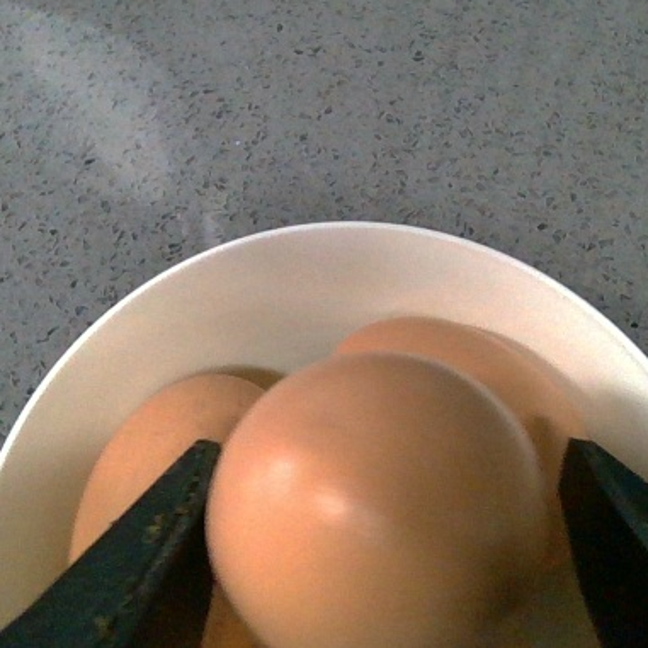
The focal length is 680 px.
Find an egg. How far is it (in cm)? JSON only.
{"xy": [380, 504], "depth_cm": 7.2}
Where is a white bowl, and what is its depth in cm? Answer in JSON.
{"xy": [266, 300], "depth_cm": 13.5}
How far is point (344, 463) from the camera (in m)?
0.074
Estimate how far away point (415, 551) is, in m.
0.071
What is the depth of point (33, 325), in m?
0.179
